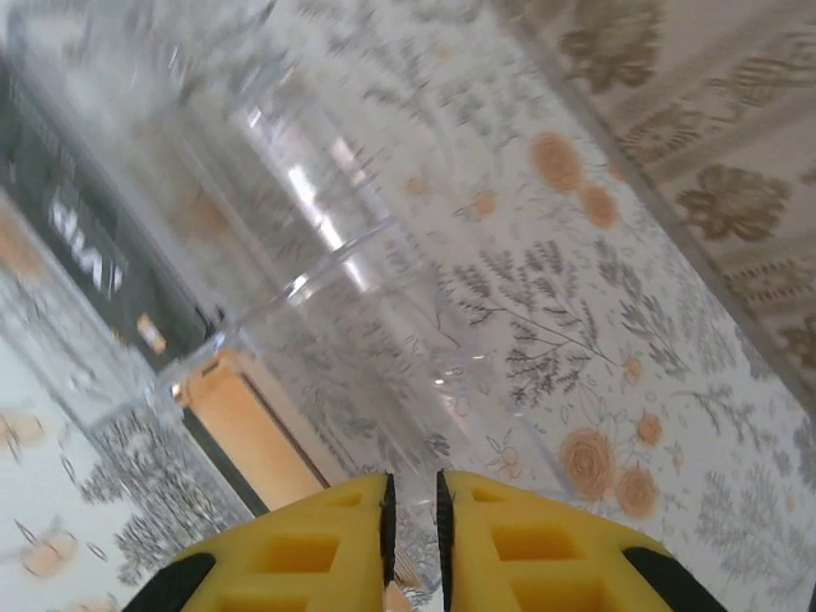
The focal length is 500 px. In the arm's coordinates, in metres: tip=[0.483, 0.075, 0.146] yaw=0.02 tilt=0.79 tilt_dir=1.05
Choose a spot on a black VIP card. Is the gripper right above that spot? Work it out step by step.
Black VIP card: at (55, 185)
Where the gripper would land: (328, 470)
Offset right in the picture: about -0.076 m
Offset up in the picture: about 0.081 m
Picture right, in the arm's axes = (cos(yaw), sin(yaw)) = (cos(0.02), sin(0.02)) = (1.000, 0.020)
Picture up, in the arm's axes = (-sin(yaw), cos(yaw)) = (-0.020, 1.000)
Move = offset right * picture right + offset up * picture up = -0.076 * (1.000, 0.020) + 0.081 * (-0.020, 1.000) = (-0.078, 0.079) m
Target = tip + move = (0.483, 0.075) + (-0.078, 0.079) = (0.405, 0.154) m
Distance to move = sqrt((-0.078)^2 + 0.079^2) = 0.111 m
Lined up (within 0.02 m)? 0.111 >= 0.02, so no
